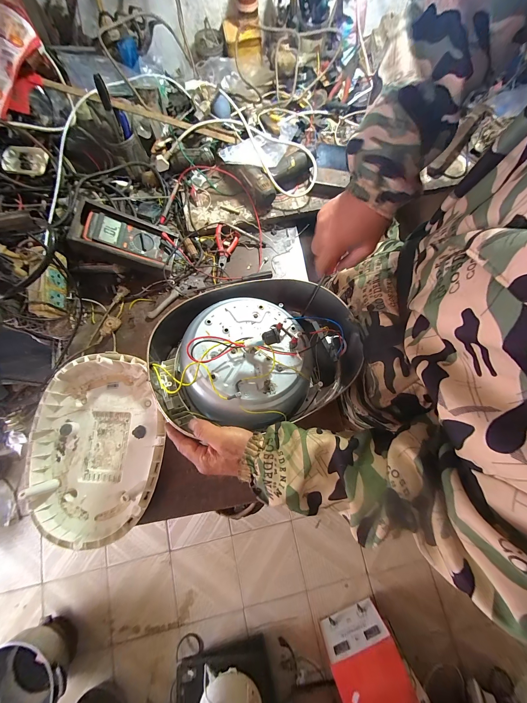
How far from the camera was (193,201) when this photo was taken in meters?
0.638

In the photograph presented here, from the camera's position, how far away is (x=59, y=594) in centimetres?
103.9

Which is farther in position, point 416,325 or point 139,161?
point 139,161

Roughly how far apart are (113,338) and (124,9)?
0.838 metres

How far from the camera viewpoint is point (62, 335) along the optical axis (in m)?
0.557

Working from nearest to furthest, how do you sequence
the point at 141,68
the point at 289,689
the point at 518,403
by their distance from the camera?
the point at 518,403 → the point at 141,68 → the point at 289,689

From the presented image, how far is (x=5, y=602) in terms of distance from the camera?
3.470 feet

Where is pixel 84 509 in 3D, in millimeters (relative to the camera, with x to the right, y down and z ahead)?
(-340, 299, 464)

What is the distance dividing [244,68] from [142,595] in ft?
6.353

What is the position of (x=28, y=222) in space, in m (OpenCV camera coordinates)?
(-0.358, -0.198, 0.374)

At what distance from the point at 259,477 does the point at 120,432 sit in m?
0.378

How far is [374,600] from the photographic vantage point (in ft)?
3.345

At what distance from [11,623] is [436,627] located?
176.6cm

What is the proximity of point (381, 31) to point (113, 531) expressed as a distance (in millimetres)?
1392

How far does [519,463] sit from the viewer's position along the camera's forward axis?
0.166m

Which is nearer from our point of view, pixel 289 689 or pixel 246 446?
pixel 246 446

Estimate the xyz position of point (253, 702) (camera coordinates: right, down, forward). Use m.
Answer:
(-0.032, 1.075, 0.750)

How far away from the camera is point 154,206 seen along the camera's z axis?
2.115ft

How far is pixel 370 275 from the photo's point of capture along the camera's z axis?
40.2cm

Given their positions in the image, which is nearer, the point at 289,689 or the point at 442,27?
the point at 442,27

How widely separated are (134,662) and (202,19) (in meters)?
2.177

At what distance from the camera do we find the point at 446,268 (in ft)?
0.764

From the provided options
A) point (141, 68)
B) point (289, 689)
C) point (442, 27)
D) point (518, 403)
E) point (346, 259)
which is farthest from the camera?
point (289, 689)
